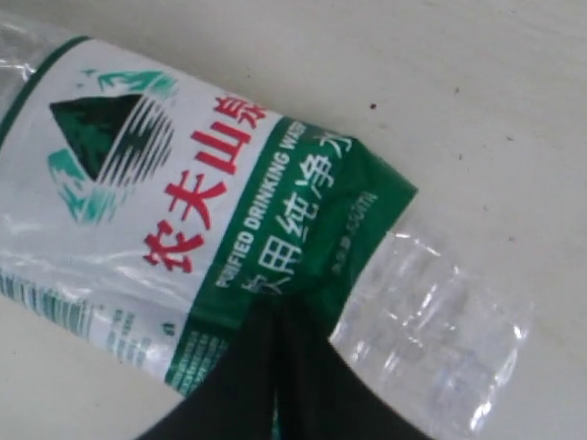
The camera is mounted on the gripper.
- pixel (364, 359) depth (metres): 0.137
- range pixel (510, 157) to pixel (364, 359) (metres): 0.064
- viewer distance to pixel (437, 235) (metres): 0.122
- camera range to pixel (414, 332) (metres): 0.132
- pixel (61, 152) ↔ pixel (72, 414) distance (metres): 0.106
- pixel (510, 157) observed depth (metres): 0.113
